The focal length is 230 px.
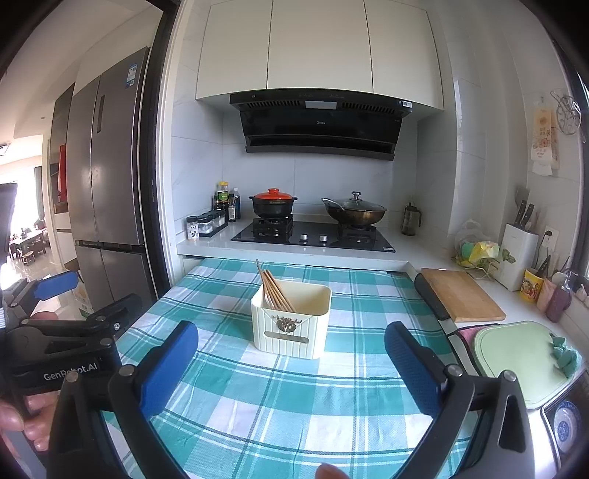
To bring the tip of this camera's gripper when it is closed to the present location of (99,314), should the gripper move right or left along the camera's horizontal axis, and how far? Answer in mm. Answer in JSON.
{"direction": "left", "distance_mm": 123}

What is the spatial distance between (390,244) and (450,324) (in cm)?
64.1

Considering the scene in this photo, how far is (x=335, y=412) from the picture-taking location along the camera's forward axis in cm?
33.6

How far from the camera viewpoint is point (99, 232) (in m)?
0.973

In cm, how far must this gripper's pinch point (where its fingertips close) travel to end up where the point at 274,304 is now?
40.5

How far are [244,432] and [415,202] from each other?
1439mm

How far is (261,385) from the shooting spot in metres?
0.397

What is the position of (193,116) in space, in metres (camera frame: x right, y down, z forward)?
(-0.501, -0.711, 0.936)

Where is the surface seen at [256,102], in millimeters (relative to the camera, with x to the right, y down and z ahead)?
(-168, -750, 929)

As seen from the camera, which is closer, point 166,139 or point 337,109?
point 166,139

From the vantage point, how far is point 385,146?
1131mm

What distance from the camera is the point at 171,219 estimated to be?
0.916 meters

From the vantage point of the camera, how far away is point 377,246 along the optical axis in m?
1.015

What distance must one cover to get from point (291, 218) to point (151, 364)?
47.78 inches

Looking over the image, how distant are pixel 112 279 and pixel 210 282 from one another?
33.81 inches

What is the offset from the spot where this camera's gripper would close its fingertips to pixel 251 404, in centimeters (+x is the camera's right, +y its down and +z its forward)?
(-7.4, 24.3, 22.2)

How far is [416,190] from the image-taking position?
1.225m

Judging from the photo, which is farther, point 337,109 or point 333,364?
point 337,109

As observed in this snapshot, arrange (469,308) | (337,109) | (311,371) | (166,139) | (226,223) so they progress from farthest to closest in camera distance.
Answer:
(226,223)
(337,109)
(166,139)
(469,308)
(311,371)

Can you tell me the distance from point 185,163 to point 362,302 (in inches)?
39.29

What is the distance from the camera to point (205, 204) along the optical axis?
1.233 meters

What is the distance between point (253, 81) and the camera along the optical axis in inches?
33.54

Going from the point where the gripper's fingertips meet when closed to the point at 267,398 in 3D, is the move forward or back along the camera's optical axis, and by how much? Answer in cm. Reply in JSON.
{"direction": "forward", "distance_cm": 23.7}

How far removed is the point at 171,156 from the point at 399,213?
135.3cm

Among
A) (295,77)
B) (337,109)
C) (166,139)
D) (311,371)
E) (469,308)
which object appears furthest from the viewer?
(337,109)

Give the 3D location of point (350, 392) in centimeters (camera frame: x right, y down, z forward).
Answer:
(11.9, 27.4, 37.9)

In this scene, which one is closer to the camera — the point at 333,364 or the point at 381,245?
the point at 333,364
